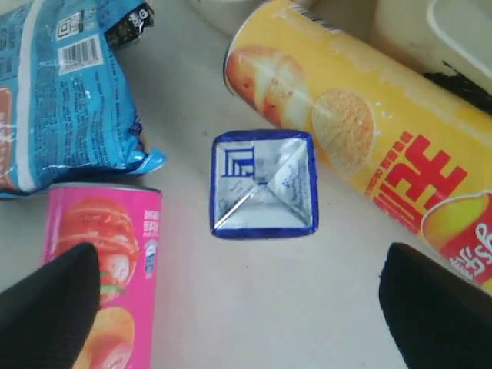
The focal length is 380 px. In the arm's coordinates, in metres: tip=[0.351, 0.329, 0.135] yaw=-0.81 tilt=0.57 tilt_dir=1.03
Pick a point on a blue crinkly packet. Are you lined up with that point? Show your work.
Blue crinkly packet: at (71, 126)
Spot straight below the gripper: (274, 254)
Gap right in the picture ≈ -0.120 m
Gap up in the picture ≈ 0.077 m
Picture right, in the arm's axes = (cos(yaw), sin(yaw)) = (cos(-0.81), sin(-0.81)) = (0.689, -0.724)
Picture up, in the arm's axes = (-sin(yaw), cos(yaw)) = (0.724, 0.689)
Move = gap right × picture right + gap up × picture up = -0.120 × (0.689, -0.724) + 0.077 × (0.724, 0.689) = (-0.027, 0.140) m
New position = tip + move = (0.351, 0.329) + (-0.027, 0.140) = (0.324, 0.469) m
Distance to move = √((-0.027)² + 0.140²) = 0.143 m
Lined up (within 0.02 m)? 0.143 ≥ 0.02, so no
